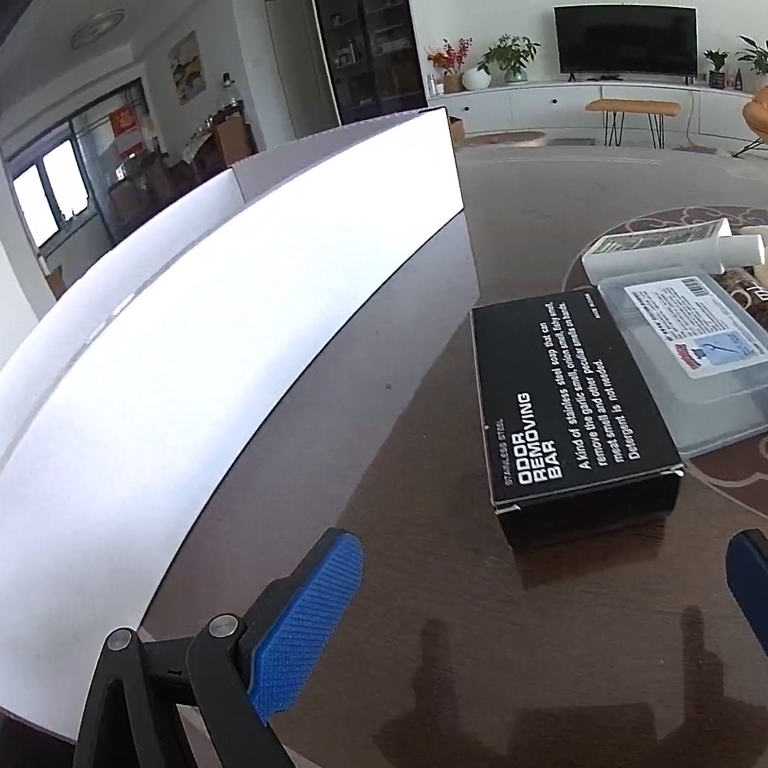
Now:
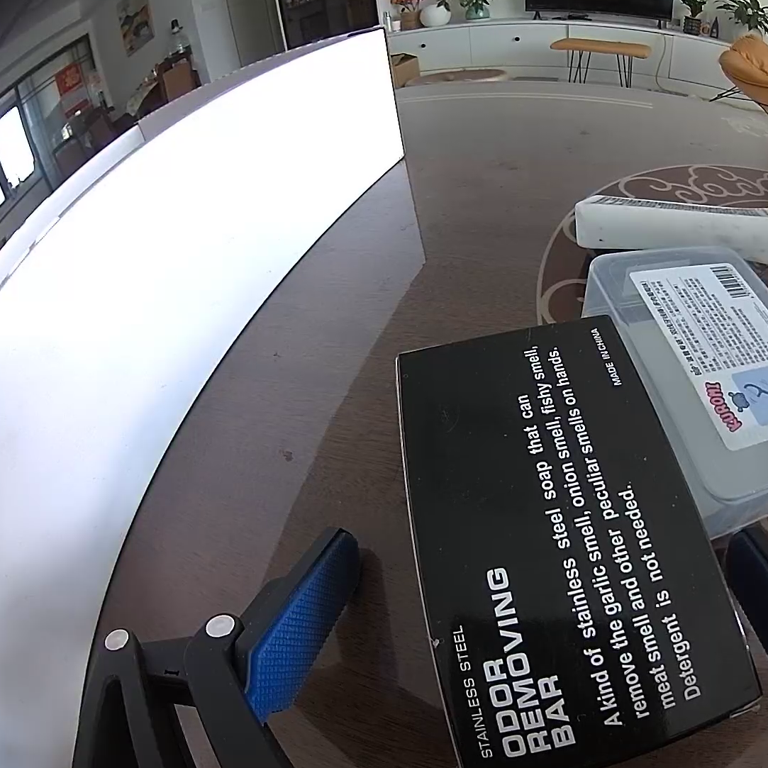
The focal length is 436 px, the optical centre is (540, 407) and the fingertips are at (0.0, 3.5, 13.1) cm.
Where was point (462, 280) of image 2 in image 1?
[509, 290]
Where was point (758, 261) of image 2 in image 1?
[717, 272]
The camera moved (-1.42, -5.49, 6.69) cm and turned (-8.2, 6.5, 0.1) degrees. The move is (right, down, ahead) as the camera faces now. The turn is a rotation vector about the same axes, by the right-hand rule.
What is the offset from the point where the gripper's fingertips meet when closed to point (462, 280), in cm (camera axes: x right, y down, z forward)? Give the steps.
In image 1: (509, 290)
Lens distortion: small
Without the rotation = (509, 290) rotated by (8.2, -6.5, -0.1) degrees = (455, 218)
Shift in y = 218 − 280 = -62 px
Pixels from centre = 218 − 407 = -189 px
Depth = (focal length × move down − pixels from centre × move ahead) / shift = (436 × (-5.49) − (-189) × 6.69) / (-62) = (-2393.64 − (-1264.41)) / (-62) = -1129.23 / (-62) = 18.2 cm
Right of the camera ≈ -3.4 cm
Down from the camera ≈ -5.5 cm
From the fingertips = (right, down, depth) − fingertips = (-3.4, -5.5, 18.2) − (0.0, 3.5, 13.1) = (-3.4, -9.0, 5.1) cm
Would closing now pinch that exact spot? no
